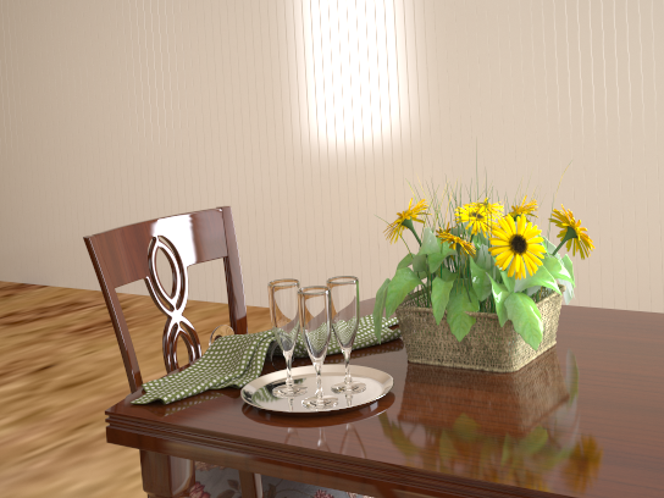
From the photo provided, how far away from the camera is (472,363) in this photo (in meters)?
1.53

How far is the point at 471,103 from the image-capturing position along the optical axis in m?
4.58

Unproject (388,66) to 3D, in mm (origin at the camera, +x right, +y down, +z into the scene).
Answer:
(254, -817, 4783)

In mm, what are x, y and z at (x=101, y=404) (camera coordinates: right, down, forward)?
(-832, 556, 4059)

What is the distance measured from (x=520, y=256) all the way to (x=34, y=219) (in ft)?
17.3

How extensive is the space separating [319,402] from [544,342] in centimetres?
40

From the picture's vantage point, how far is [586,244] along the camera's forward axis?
153 cm

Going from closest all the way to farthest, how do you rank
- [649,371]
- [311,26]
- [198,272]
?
[649,371], [311,26], [198,272]

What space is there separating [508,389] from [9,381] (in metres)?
3.39

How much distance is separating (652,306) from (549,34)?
45.9 inches

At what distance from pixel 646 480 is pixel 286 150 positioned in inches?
165

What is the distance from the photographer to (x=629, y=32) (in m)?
4.13

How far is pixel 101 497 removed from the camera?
320cm

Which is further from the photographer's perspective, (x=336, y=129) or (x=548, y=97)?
(x=336, y=129)

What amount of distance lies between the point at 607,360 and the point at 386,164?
341 cm

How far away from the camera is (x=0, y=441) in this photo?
3.74 meters

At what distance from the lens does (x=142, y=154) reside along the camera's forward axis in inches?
226

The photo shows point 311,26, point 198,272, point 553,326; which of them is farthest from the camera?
point 198,272

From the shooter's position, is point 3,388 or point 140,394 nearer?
point 140,394

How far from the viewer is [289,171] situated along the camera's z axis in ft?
17.1

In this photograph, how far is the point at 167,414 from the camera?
1.42 meters

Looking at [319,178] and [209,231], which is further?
[319,178]

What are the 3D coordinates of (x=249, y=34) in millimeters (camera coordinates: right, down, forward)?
(-403, -1042, 5201)
